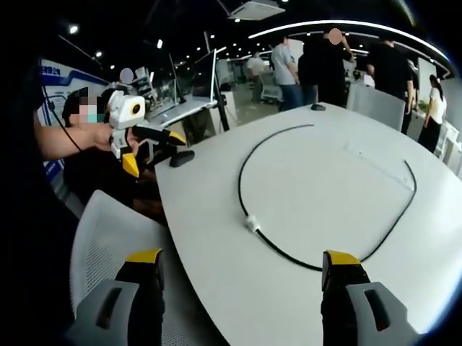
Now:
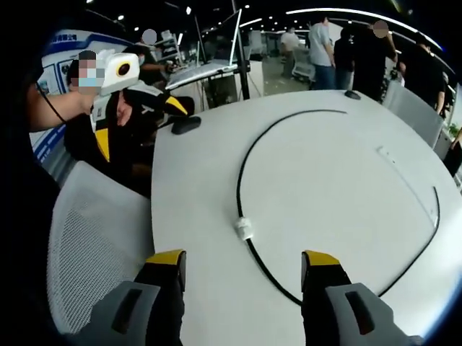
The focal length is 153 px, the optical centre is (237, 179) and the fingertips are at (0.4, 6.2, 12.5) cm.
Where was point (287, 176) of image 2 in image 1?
[276, 182]
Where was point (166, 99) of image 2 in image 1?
[169, 134]
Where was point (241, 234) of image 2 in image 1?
[251, 227]
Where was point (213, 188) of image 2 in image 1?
[220, 201]
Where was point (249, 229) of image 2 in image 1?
[255, 222]
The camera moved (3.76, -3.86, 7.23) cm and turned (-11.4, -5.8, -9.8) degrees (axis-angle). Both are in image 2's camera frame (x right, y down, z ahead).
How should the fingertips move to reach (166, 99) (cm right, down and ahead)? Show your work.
In image 1: (169, 134)
Lens distortion: too large to triangulate
Estimated depth ≈ 22.8 cm
Right of the camera ≈ -12.9 cm
Down from the camera ≈ -14.4 cm
From the fingertips = (right, down, depth) − fingertips = (-12.9, -14.4, 22.8) − (0.4, 6.2, 12.5) = (-13.3, -20.6, 10.3) cm
If I closed now, would that point be between the fingertips? no
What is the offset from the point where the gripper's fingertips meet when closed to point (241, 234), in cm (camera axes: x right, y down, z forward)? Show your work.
In image 1: (251, 227)
Lens distortion: small
With the camera's turn undone = (251, 227) rotated by (11.4, 5.8, 9.8) degrees = (260, 199)
Disparity in y = 199 − 234 = -35 px
Pixels from centre = 199 − 179 = 20 px
Depth = (focal length × move down − pixels from centre × move ahead) / disparity = (153 × (-3.86) − 20 × 7.23) / (-35) = (-590.58 − 144.6) / (-35) = -735.18 / (-35) = 21.0 cm
Right of the camera ≈ 0.6 cm
Down from the camera ≈ 8.0 cm
From the fingertips = (right, down, depth) − fingertips = (0.6, 8.0, 21.0) − (0.4, 6.2, 12.5) = (0.2, 1.8, 8.5) cm
If I closed now, would that point be between the fingertips? no
